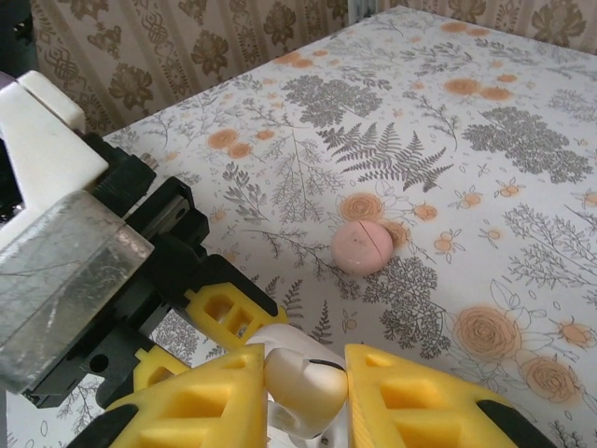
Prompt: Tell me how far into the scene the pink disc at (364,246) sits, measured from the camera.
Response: Roughly 28.4 centimeters from the viewpoint.

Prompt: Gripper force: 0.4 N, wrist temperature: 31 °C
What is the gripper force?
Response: The gripper force is 0.4 N.

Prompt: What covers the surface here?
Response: It is covered by a white cloth or sheet printed with grey plants and orange flowers.

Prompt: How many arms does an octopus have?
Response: Eight arms.

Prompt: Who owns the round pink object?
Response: I can't tell from the photo.

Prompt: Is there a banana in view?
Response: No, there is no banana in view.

